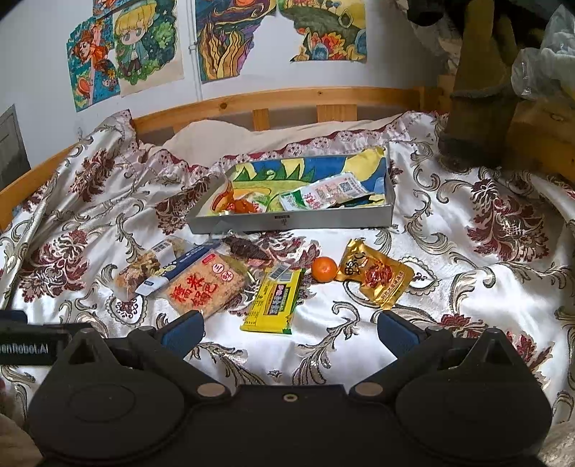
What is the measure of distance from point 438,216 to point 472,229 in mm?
61

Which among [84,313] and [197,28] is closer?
[84,313]

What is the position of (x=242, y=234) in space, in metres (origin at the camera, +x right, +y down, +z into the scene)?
(-0.076, -0.022, 0.417)

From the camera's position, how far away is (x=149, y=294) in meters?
0.301

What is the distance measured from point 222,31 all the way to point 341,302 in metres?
0.795

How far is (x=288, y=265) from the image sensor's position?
344 mm

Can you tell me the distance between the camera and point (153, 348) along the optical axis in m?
0.073

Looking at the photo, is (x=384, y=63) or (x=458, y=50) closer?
(x=458, y=50)

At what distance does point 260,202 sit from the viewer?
0.457 metres

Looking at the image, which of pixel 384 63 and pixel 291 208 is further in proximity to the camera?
pixel 384 63

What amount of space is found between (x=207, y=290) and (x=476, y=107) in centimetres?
48.8

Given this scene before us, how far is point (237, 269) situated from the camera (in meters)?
0.341

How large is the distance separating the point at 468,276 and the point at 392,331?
0.690ft

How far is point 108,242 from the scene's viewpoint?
1.252 ft

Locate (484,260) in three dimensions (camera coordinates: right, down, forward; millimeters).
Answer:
(265, 17, 298)

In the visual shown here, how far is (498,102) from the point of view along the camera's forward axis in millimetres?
289

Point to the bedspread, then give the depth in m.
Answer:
(467,287), 0.249 m

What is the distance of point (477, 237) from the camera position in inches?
13.10
